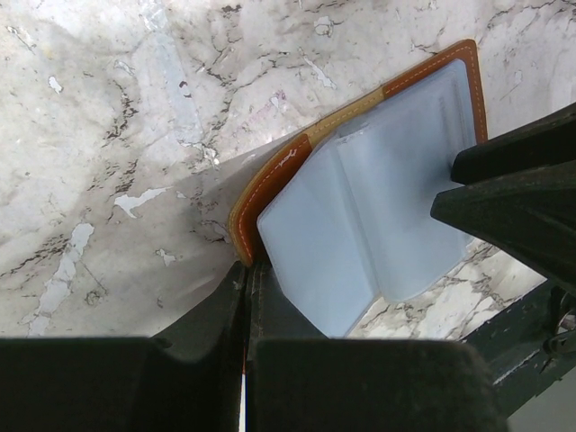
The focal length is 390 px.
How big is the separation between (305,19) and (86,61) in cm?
8.1

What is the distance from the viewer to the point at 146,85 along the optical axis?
0.423 ft

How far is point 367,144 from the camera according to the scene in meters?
0.163

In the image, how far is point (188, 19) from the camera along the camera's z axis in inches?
5.09

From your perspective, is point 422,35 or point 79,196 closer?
point 79,196

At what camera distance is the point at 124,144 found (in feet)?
0.429

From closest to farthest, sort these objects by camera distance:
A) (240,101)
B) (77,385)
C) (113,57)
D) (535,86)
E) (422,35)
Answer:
1. (77,385)
2. (113,57)
3. (240,101)
4. (422,35)
5. (535,86)

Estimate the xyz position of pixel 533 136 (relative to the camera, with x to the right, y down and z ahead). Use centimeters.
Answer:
(9.8, -3.2, 16.0)

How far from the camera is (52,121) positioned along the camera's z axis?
0.118 meters

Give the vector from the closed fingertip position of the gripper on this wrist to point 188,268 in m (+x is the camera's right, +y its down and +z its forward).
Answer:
(-0.026, 0.001, 0.008)

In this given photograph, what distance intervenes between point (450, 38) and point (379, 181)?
8.1 centimetres

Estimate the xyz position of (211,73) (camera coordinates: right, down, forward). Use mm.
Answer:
(-28, -51, 138)

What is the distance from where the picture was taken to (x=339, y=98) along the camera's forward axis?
0.550ft

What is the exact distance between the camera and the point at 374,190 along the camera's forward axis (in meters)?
0.170

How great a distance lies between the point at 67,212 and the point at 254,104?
0.077 metres

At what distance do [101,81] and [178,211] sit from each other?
0.169 feet

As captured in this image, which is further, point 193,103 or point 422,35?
point 422,35

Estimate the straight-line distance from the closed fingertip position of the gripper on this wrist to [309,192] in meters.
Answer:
0.037

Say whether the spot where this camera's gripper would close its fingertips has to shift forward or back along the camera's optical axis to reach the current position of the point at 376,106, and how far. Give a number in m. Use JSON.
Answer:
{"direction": "forward", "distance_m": 0.027}

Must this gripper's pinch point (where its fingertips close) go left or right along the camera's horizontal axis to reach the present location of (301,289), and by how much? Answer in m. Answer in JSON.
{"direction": "right", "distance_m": 0.020}

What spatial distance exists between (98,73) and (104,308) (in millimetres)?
84

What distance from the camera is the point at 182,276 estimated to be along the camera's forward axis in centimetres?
15.6

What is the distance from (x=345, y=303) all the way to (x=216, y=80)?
0.111 metres

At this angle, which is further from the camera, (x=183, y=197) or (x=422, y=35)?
(x=422, y=35)

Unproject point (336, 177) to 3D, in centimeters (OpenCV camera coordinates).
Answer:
(2.0, -1.6, 16.2)

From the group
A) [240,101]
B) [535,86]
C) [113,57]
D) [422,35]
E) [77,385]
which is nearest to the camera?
[77,385]

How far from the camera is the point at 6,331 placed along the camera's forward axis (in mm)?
129
